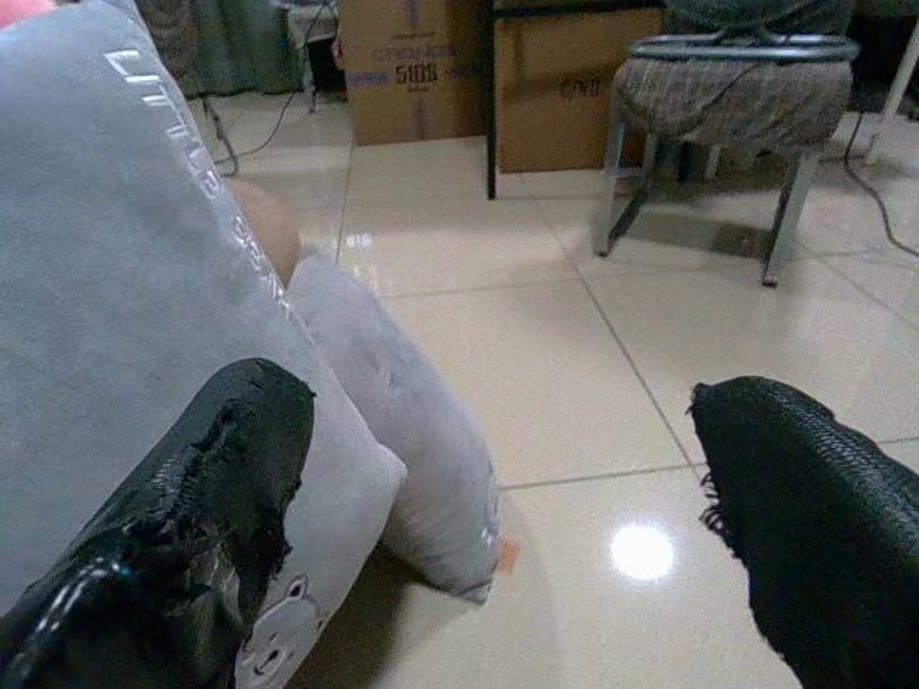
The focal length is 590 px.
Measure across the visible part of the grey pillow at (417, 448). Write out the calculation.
Physical size ≈ 38.7 cm
Edges: (352, 277), (475, 599)
Size in pixels = √((475 − 352)² + (599 − 277)²) = 345 px
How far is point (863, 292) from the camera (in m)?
1.168
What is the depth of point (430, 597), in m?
0.678
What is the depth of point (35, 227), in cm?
23.9
